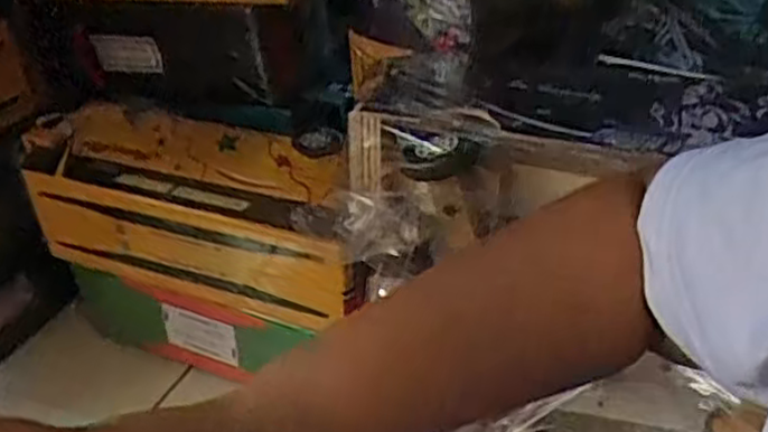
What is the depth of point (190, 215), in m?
0.685
